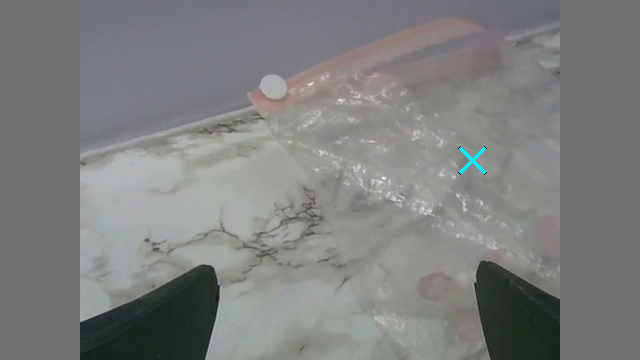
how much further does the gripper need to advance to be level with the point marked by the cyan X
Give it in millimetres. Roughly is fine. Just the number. 179
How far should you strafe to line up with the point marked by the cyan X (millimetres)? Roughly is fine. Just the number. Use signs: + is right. 95
